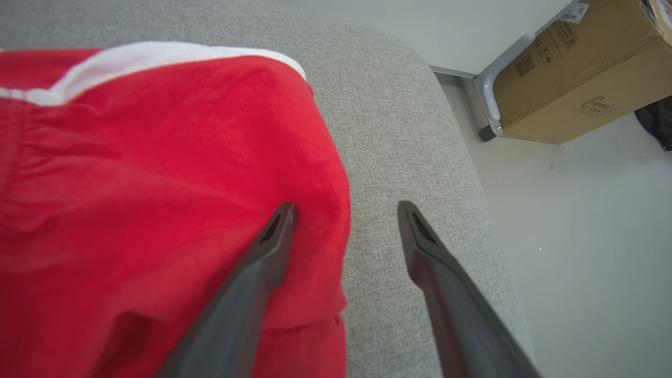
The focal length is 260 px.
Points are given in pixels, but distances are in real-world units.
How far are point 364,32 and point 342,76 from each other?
7.7 cm

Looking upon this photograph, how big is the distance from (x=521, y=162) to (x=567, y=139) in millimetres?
234

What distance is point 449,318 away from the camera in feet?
0.212

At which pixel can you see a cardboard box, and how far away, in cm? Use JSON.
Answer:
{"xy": [577, 69], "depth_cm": 60.3}

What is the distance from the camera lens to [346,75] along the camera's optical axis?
19.3 cm

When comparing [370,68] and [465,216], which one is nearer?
[465,216]

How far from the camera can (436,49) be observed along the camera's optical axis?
0.658m

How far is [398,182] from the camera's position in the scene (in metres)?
0.176

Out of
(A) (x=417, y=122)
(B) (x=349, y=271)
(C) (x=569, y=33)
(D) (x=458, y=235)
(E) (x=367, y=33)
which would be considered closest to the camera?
(B) (x=349, y=271)

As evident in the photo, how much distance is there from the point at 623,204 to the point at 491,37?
83.1 cm

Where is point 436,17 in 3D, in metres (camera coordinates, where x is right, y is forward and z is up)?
(0.223, 0.562, 0.378)

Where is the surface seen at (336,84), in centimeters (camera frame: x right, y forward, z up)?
(0.0, 18.5, 7.4)

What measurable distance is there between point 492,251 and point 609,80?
28.69 inches

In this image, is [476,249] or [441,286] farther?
[476,249]

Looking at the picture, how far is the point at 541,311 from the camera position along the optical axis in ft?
2.133

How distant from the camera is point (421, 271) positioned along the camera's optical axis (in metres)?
0.084

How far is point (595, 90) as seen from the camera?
613 mm

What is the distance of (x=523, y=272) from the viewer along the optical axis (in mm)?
668
